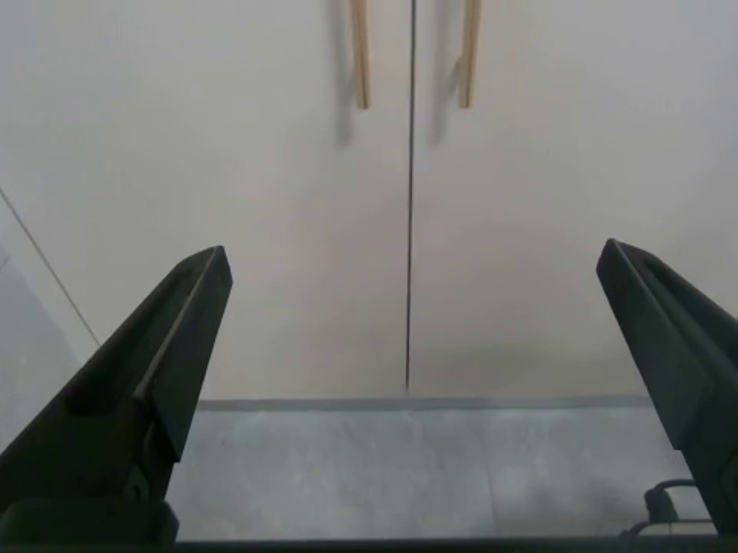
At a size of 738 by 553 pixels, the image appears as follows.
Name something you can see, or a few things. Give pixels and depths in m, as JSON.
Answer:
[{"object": "grey floor", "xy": [412, 470], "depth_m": 0.779}]

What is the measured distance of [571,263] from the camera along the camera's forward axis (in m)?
0.538

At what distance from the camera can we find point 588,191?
0.470m

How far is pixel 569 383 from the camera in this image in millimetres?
706

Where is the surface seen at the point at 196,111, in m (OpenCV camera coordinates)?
(-0.143, -0.137, 0.419)

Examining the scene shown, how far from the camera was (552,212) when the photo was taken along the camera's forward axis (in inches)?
19.24

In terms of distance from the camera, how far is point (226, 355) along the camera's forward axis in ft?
2.183

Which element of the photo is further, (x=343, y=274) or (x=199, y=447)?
(x=199, y=447)

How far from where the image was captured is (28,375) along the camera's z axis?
0.575 m

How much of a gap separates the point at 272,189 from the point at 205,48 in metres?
0.134

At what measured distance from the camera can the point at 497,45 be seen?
37.7 centimetres

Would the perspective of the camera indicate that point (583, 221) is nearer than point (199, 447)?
Yes

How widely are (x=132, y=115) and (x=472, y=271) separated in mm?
359

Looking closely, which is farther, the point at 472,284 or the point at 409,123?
the point at 472,284

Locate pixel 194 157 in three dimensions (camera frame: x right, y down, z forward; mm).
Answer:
(-156, -107, 451)

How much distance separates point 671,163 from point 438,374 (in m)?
0.387

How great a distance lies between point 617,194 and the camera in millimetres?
471

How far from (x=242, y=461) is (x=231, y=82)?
24.22 inches
